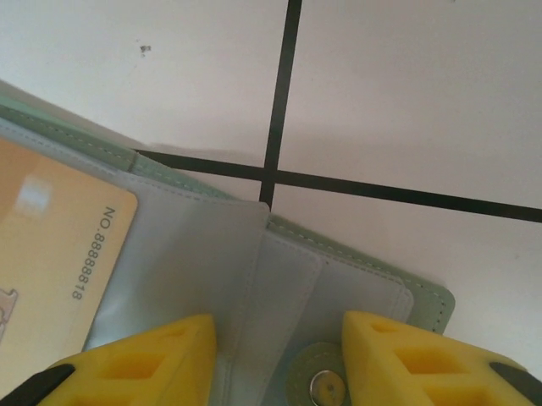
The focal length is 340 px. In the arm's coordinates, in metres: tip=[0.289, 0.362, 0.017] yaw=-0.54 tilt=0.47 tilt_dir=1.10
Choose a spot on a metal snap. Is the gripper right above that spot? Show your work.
Metal snap: at (325, 387)
Going straight down, the gripper lands at: (278, 328)
Gap right in the image ≈ 0.013 m
Gap up in the image ≈ -0.016 m
Image right, in the arm's axes = (cos(yaw), sin(yaw)) = (cos(-0.54), sin(-0.54)) = (0.858, -0.514)
Image up, in the arm's axes = (-sin(yaw), cos(yaw)) = (0.514, 0.858)
Move = gap right × image right + gap up × image up = 0.013 × (0.858, -0.514) + (-0.016) × (0.514, 0.858) = (0.003, -0.020) m
Goal = tip + move = (0.289, 0.362) + (0.003, -0.020) = (0.292, 0.342) m
Length of the move = √(0.003² + (-0.020)²) = 0.02022 m
Lined up (within 0.02 m)? 0.02022 ≥ 0.02, so no
